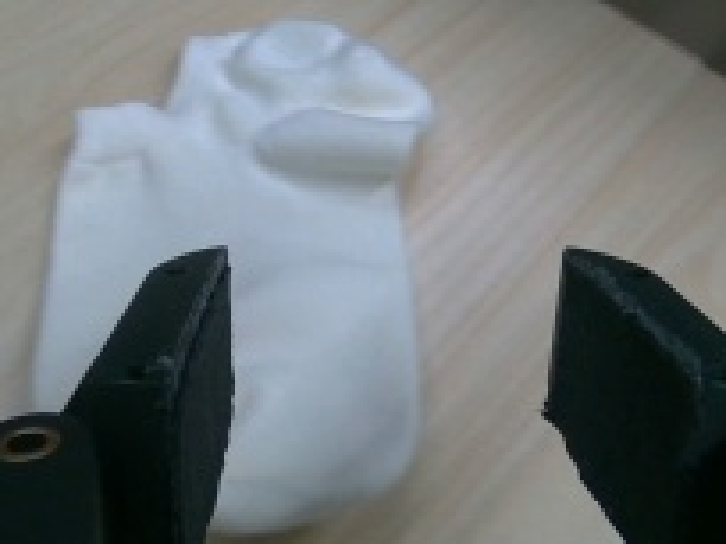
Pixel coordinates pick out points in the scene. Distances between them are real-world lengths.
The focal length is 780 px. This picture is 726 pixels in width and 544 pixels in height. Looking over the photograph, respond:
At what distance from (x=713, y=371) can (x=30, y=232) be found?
0.538 ft

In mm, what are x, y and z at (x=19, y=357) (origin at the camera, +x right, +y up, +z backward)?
(-78, -19, -172)

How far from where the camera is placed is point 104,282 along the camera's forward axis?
0.595ft

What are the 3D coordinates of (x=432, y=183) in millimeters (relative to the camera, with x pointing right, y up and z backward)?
(18, 24, -205)

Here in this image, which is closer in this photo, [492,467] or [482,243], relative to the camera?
[492,467]

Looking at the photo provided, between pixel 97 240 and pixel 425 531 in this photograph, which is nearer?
pixel 425 531

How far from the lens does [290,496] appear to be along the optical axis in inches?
6.36

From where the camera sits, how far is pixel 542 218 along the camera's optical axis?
0.663 ft

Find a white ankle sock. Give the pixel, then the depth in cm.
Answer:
[261,286], 18.6 cm

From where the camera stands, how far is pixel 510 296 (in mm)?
190

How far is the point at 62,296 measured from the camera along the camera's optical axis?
0.588 ft

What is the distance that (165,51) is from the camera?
0.22 meters

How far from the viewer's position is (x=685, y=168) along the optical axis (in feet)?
0.70

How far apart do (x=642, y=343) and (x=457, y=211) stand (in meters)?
0.12

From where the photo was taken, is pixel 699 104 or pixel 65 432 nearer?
pixel 65 432

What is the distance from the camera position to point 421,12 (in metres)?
0.24

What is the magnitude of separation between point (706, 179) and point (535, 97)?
0.05m
